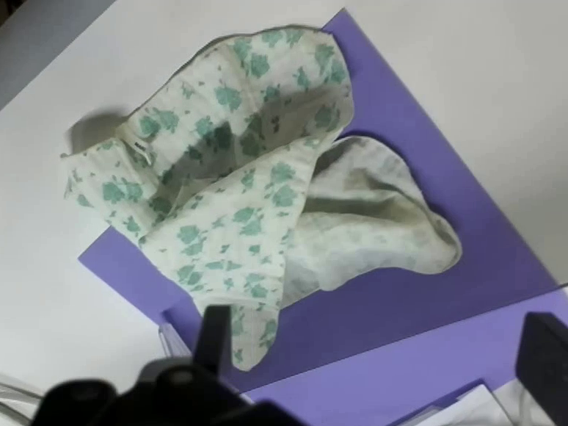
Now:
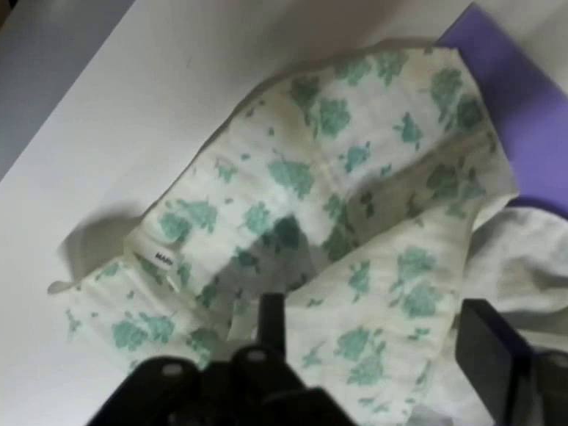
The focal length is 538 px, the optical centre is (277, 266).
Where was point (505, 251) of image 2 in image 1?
[352, 162]
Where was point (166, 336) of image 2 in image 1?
[136, 198]
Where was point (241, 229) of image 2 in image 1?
[192, 133]
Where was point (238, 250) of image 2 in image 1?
[189, 147]
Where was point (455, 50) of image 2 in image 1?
[331, 34]
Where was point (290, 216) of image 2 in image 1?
[226, 126]
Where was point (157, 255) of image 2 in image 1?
[135, 144]
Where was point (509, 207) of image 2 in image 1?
[354, 136]
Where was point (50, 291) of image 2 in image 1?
[62, 156]
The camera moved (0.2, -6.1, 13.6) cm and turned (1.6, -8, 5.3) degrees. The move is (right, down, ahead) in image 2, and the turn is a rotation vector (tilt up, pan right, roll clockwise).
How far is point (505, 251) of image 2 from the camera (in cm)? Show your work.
Match in image 1: (352, 162)
Lens distortion: small
Corrected for the turn = (352, 162) rotated by (-1.6, 8, -5.3) degrees = (420, 165)
Shift in y = 165 - 251 = -86 px
Pixels from centre = 165 - 266 = -101 px
Depth = (focal length * move down - pixels from centre * move ahead) / shift = (538 * (-6.1) - (-101) * 13.6) / (-86) = (-3281.8 - (-1373.6)) / (-86) = -1908.2 / (-86) = 22.2 cm
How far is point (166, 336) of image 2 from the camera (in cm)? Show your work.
Match in image 1: (136, 198)
Lens distortion: small
Corrected for the turn = (136, 198) rotated by (-1.6, 8, -5.3) degrees = (209, 224)
Shift in y = 224 - 336 = -112 px
Pixels from centre = 224 - 266 = -42 px
Depth = (focal length * move down - pixels from centre * move ahead) / shift = (538 * (-6.1) - (-42) * 13.6) / (-112) = (-3281.8 - (-571.2)) / (-112) = -2710.6 / (-112) = 24.2 cm
